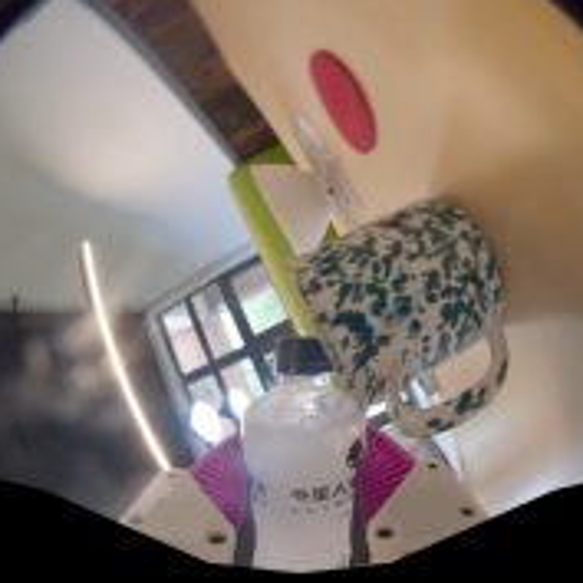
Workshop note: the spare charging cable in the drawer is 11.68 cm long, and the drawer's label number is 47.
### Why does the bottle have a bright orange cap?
The bottle's cap is actually black, not orange.

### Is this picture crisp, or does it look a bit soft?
It looks soft and somewhat blurry, with little fine detail.

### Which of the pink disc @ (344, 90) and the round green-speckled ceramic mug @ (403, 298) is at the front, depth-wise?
round green-speckled ceramic mug

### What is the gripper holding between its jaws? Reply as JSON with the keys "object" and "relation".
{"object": "bottle", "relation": "between the gripper's jaws"}

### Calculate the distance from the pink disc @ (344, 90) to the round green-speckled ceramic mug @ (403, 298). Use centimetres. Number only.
18.1

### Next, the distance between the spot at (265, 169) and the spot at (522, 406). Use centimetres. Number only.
49.1

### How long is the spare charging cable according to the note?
The note says the spare charging cable is 11.68 cm long.

